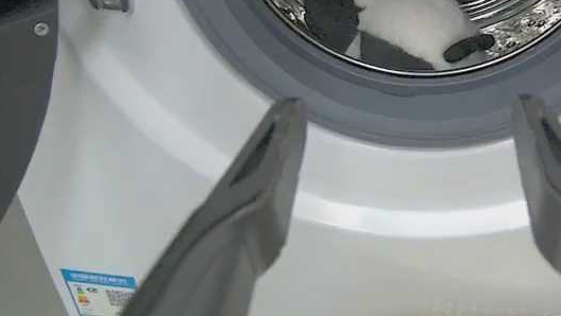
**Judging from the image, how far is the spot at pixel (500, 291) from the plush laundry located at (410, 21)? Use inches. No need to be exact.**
11 inches

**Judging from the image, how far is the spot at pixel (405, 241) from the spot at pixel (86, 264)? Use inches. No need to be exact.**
11 inches

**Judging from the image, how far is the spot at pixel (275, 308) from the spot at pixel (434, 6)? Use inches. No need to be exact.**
13 inches

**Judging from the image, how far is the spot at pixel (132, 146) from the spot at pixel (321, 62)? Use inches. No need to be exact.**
6 inches

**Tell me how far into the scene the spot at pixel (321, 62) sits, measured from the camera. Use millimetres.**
439 millimetres

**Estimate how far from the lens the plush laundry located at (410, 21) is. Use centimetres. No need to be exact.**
49 centimetres

